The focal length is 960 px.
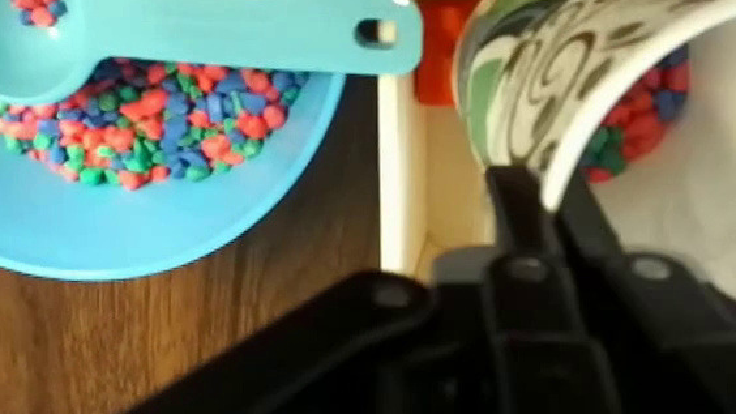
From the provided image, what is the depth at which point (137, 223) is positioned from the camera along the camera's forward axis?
28.9cm

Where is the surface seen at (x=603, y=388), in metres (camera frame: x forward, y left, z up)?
(0.098, -0.024, -0.018)

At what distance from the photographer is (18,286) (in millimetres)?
367

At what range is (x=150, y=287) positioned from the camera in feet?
1.167

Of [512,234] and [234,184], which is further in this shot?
[234,184]

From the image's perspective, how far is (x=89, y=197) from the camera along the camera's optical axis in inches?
11.76

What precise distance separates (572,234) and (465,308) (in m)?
0.028

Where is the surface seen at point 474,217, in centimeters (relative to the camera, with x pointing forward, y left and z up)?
(31.6, -3.5, -0.3)

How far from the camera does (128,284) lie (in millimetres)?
357

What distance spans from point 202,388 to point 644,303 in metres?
0.056

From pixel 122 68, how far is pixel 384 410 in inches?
7.38

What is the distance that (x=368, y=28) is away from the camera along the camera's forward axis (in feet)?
0.766

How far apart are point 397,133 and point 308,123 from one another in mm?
24

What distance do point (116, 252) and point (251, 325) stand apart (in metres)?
0.084

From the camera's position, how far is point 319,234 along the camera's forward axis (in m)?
0.334

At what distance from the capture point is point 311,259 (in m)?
0.339

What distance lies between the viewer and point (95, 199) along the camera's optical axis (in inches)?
11.73

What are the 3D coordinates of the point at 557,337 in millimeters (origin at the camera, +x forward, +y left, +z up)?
(108, -21, -14)

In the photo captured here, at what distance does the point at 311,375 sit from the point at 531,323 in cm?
2.9
